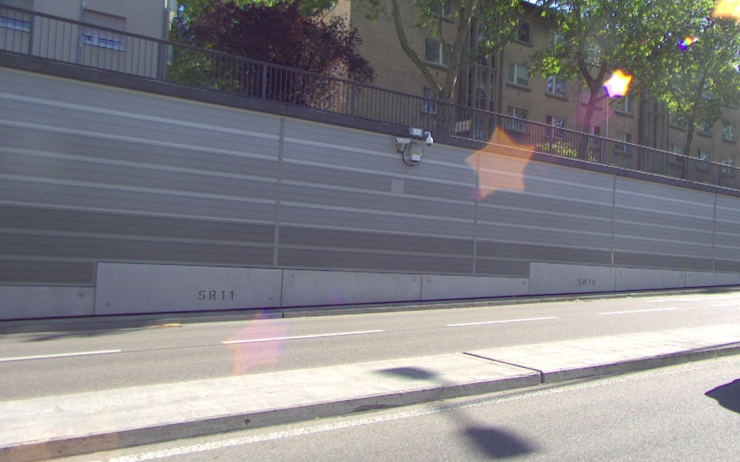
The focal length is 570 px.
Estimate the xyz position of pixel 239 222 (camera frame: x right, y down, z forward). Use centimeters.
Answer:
(-306, -19, 1365)

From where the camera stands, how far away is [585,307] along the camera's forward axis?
14.0m

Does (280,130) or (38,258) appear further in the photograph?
(280,130)

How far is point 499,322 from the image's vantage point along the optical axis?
36.0ft

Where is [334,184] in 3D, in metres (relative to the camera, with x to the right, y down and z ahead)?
(-0.89, -1.15, 14.72)

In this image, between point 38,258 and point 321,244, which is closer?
point 38,258

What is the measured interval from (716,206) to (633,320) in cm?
1483

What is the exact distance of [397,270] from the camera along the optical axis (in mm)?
15499

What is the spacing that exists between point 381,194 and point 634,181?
34.1 feet

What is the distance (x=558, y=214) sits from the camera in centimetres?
1835

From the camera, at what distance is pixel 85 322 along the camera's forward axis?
11.6m

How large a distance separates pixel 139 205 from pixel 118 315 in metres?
2.30

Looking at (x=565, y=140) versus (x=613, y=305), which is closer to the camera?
(x=613, y=305)

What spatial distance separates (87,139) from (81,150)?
9.3 inches

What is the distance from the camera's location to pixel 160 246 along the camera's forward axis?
12854 mm

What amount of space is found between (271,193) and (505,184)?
7450 millimetres

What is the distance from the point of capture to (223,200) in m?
13.5

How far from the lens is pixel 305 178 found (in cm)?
1434

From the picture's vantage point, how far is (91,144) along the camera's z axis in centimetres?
1227

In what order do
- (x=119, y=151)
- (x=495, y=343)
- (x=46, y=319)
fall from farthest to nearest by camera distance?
(x=119, y=151) → (x=46, y=319) → (x=495, y=343)

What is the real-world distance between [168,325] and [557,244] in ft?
40.5

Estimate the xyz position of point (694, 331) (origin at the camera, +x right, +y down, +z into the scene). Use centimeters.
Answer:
(489, 145, 823)

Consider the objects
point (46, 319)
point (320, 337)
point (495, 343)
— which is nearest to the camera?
point (495, 343)
